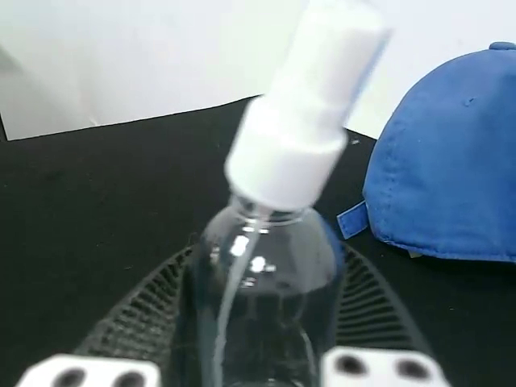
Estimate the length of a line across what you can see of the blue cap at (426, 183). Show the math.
Actual size ≈ 11.2 cm
Opposite edges: (426, 75), (426, 255)
Size in the image = 255 - 75 = 180 px
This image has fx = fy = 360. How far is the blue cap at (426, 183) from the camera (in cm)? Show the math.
Depth = focal length · actual size / size in the image = 360 · 11.2 / 180 = 22.4 cm
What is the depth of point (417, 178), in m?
0.216
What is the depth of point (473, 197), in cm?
20.6
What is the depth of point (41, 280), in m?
0.190
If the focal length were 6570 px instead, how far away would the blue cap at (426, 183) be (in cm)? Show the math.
Depth = focal length · actual size / size in the image = 6570 · 11.2 / 180 = 408.8 cm
